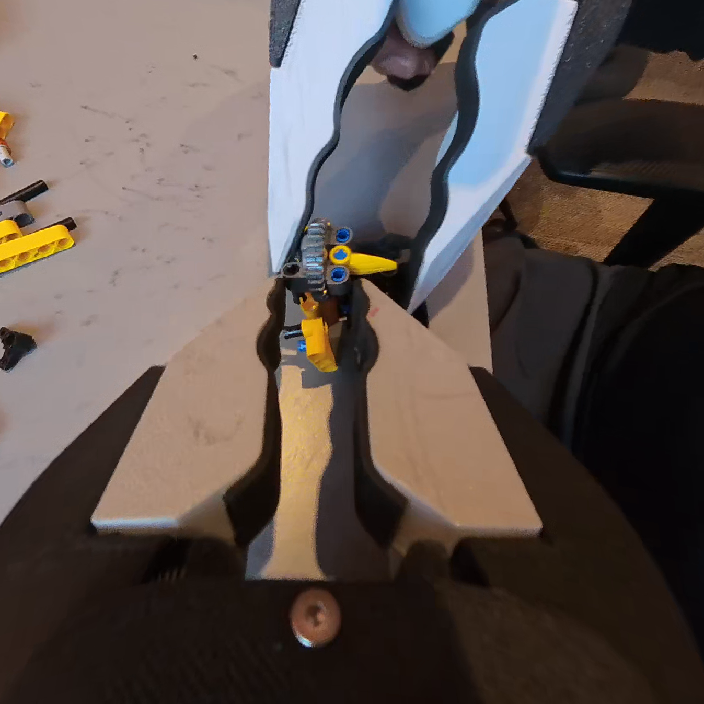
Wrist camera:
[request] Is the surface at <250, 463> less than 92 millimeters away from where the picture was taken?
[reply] yes
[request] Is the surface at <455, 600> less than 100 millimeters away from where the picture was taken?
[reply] yes
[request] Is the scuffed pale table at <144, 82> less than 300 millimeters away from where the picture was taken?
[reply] yes
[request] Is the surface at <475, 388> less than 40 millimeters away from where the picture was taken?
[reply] no
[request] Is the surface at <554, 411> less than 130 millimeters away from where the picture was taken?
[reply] no
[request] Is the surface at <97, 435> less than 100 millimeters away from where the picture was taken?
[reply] yes
